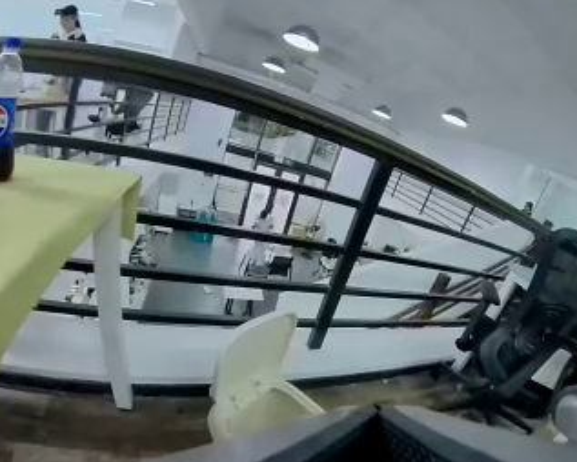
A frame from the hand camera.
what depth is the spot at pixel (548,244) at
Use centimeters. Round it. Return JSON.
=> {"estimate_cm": 60}
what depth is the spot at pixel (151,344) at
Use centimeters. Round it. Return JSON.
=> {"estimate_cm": 98}
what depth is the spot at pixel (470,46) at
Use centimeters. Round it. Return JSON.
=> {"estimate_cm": 318}
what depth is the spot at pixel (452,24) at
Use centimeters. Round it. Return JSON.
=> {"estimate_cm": 302}
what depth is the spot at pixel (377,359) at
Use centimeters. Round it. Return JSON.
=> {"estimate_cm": 116}
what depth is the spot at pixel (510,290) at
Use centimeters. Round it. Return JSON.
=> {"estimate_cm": 106}
